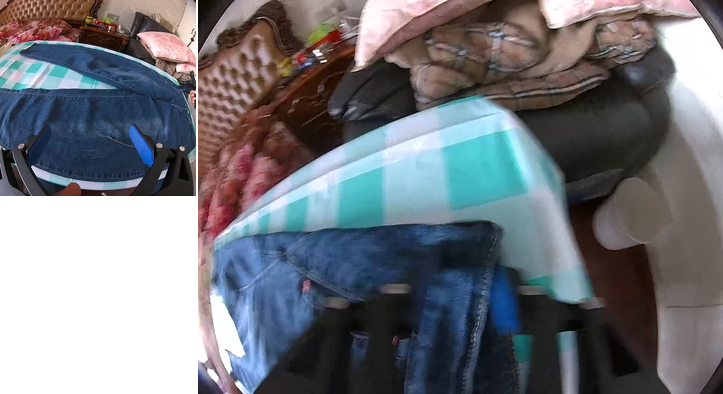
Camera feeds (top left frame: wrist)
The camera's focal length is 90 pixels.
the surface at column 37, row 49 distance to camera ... 37.6 cm
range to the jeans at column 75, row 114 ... 21.9 cm
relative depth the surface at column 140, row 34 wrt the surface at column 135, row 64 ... 39.5 cm
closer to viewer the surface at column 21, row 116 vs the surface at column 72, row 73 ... The surface at column 21, row 116
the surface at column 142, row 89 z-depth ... 29.3 cm
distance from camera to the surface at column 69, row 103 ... 23.5 cm
